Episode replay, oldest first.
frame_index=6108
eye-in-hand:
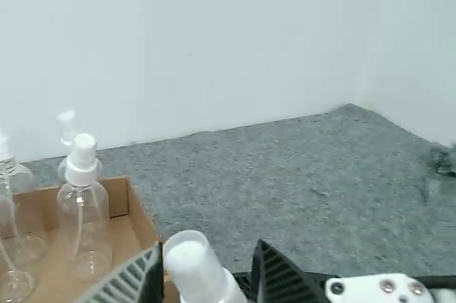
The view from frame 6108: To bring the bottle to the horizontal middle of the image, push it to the right.
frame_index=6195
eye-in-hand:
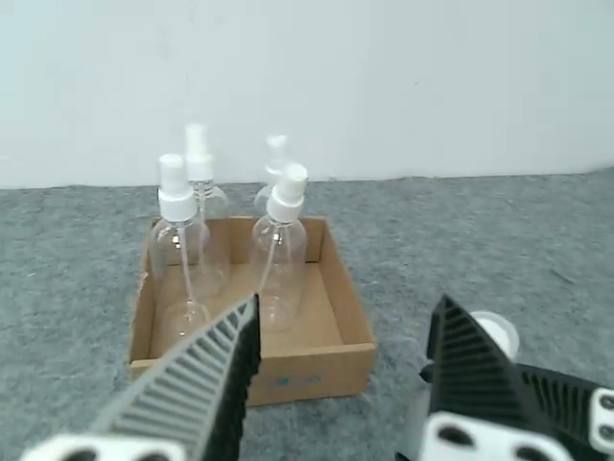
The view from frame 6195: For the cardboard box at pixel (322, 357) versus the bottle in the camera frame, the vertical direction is down.
